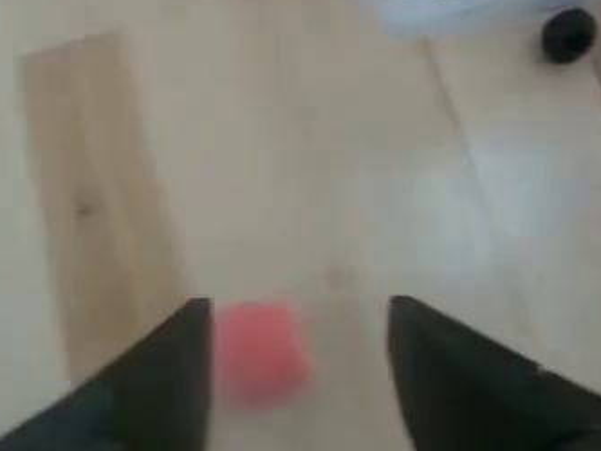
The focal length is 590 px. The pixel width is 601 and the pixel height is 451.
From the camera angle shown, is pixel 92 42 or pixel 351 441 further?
pixel 92 42

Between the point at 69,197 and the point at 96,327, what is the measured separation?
0.043 metres

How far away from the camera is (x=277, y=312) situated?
0.174 m

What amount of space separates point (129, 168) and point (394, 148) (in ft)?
0.275

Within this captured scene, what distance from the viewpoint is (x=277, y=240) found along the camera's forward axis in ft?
0.586

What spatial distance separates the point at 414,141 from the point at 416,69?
0.079ft

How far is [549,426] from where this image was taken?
6.3 centimetres

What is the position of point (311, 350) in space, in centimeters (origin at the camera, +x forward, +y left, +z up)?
(17.2, -0.3, -3.6)

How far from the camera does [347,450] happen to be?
16.7 centimetres

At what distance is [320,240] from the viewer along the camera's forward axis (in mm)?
179

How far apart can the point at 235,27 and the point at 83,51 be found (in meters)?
0.052

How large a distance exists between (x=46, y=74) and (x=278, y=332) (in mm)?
116

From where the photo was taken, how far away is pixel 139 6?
195mm

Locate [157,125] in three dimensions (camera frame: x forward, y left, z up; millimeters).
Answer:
(187, 47, 33)

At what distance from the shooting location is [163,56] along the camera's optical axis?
0.628ft

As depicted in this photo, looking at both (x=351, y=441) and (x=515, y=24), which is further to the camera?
(x=515, y=24)

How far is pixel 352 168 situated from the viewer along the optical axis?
0.600 feet

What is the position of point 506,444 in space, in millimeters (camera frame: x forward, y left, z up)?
(71, -24, -25)

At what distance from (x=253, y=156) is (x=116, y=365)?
0.117m

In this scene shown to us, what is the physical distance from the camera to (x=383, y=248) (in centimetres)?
17.8
